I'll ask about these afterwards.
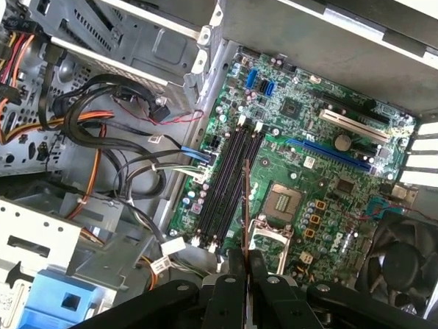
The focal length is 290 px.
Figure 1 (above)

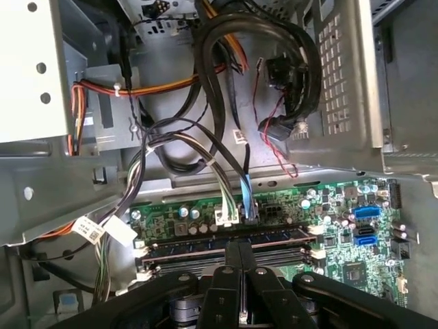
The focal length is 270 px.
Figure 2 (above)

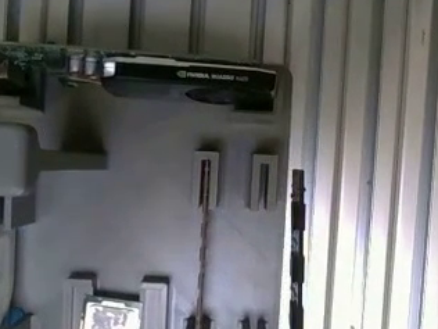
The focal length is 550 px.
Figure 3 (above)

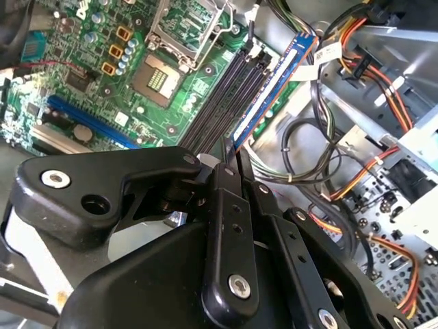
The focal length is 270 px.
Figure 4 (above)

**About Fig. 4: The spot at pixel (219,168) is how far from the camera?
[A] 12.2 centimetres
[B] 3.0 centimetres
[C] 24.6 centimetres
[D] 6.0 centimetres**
[A]

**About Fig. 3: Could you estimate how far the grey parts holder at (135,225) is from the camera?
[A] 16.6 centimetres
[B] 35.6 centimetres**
[B]

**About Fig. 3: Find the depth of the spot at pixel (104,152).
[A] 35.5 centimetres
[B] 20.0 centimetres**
[A]

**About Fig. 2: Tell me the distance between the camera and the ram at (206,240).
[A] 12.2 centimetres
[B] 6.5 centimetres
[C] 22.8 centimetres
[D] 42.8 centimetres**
[C]

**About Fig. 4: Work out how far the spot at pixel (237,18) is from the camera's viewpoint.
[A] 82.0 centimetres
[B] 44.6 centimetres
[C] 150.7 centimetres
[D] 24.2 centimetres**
[D]

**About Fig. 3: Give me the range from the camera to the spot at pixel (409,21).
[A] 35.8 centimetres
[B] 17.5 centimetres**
[A]

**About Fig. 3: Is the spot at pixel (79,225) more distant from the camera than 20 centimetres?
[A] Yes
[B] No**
[A]

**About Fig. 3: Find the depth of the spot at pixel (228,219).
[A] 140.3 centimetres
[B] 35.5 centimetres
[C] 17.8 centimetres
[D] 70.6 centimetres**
[B]

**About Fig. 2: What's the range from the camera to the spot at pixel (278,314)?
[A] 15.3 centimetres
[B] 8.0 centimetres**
[B]

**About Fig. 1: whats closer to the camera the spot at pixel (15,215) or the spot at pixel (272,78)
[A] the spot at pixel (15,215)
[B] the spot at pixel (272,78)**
[A]

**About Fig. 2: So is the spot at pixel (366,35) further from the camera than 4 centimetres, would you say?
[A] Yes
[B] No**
[A]

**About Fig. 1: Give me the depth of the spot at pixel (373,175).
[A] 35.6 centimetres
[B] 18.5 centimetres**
[A]

